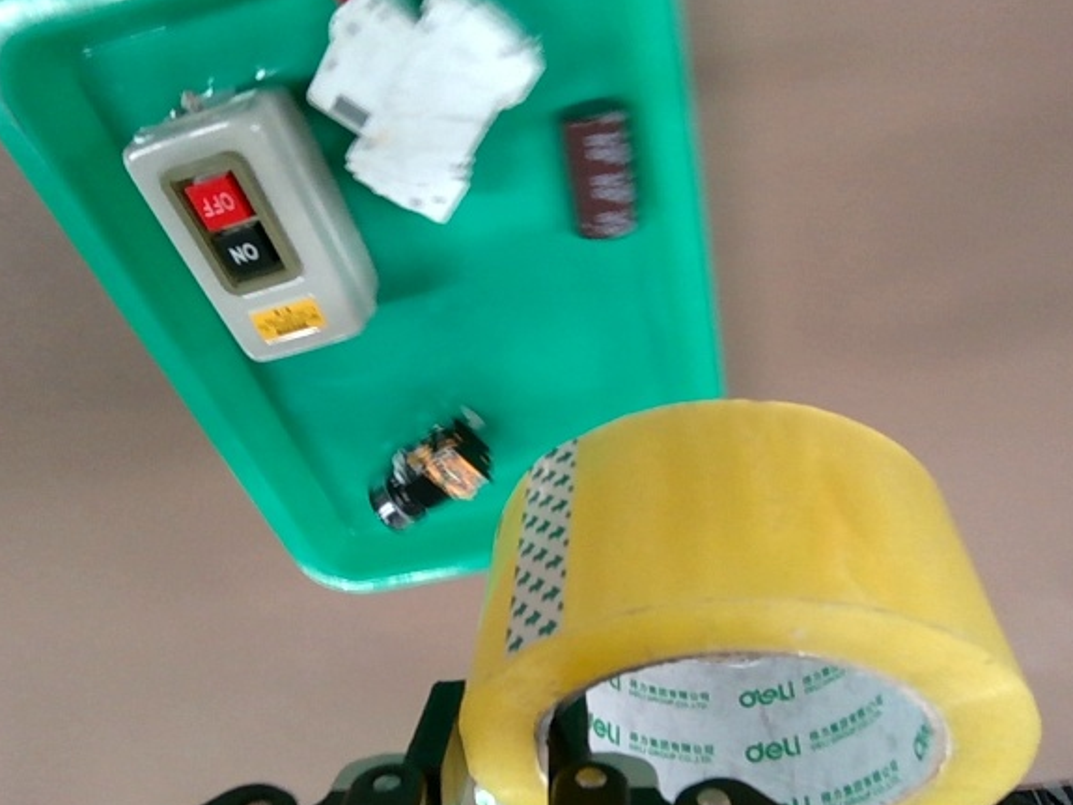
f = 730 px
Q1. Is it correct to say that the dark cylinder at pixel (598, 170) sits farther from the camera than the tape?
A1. yes

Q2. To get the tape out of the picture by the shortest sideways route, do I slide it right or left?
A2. right

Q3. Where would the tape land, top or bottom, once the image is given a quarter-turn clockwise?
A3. bottom

